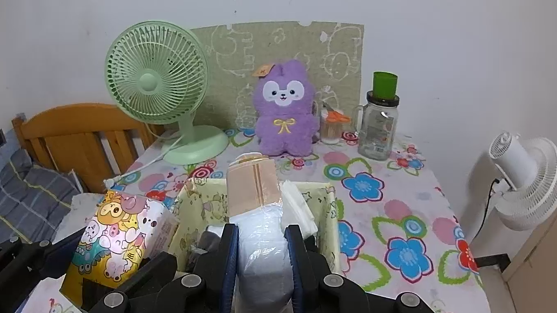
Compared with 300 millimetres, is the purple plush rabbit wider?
Nope
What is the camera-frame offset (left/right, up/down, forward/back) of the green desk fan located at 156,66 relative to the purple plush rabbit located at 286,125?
242 millimetres left, 93 millimetres up and 128 millimetres back
